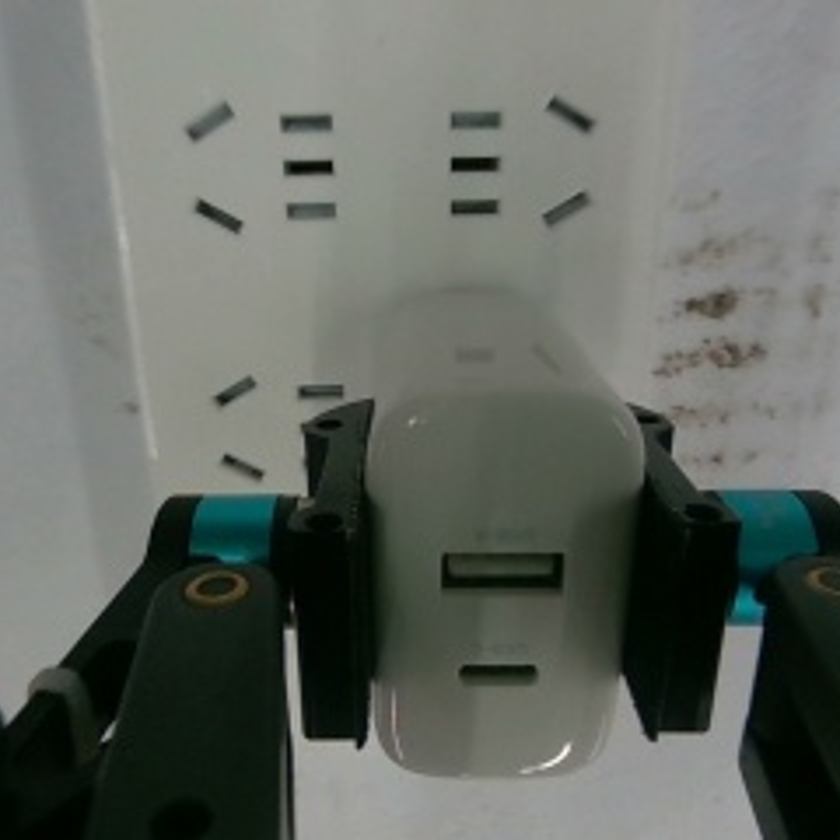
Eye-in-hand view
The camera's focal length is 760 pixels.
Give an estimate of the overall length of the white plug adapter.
The true length of the white plug adapter, not its pixel size, is 6.7 centimetres.

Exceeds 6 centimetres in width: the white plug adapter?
no

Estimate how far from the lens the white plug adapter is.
Seen from the camera, the white plug adapter lies at a depth of 7.9 centimetres.

